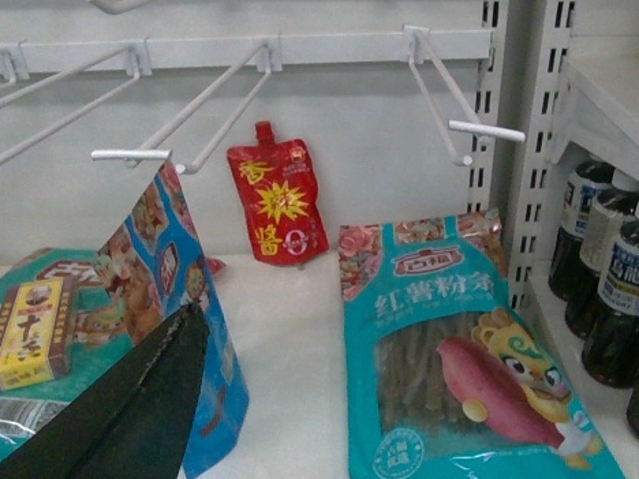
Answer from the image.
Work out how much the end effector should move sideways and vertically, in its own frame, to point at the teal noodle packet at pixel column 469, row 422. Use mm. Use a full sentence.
To line the gripper up with the teal noodle packet at pixel column 469, row 422 in its own frame, it should move 61 mm to the right and 287 mm down.
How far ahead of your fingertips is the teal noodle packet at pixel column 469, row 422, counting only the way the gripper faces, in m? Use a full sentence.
Along the tool axis, the teal noodle packet at pixel column 469, row 422 sits beyond the tool tip by 0.199 m.
